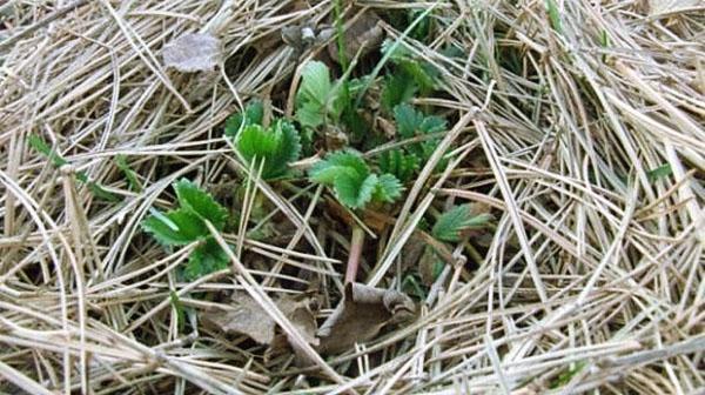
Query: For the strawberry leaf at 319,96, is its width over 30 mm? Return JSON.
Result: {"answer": false}
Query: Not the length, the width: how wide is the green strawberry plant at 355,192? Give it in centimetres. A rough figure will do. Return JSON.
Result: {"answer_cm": 3}
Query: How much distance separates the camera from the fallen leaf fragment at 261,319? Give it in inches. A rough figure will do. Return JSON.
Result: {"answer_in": 18}
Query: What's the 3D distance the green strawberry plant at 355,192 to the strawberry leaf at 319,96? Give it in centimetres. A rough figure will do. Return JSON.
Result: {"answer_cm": 5}
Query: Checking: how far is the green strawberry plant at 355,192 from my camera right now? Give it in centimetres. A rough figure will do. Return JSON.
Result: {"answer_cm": 48}
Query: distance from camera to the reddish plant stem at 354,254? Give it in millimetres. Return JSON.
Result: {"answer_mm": 476}
